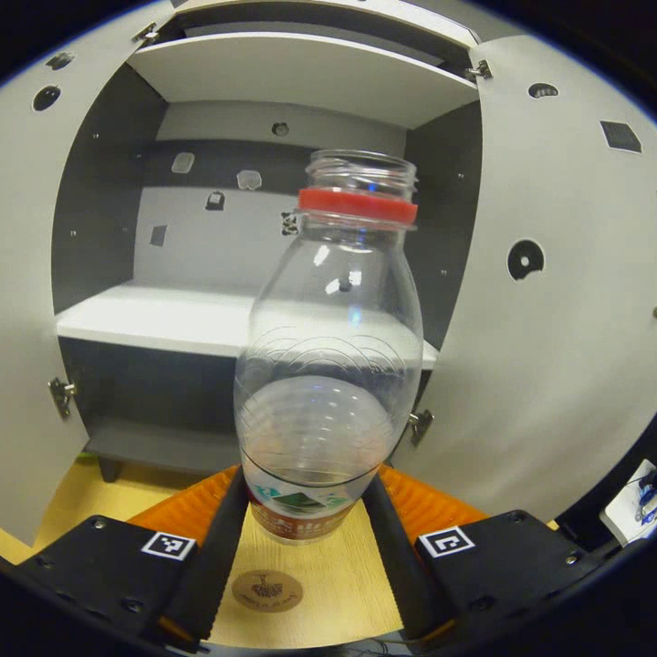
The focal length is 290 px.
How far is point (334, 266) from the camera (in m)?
0.072
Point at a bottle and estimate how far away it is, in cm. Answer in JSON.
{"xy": [329, 359], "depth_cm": 7.2}
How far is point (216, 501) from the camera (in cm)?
10.3
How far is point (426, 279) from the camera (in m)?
0.393
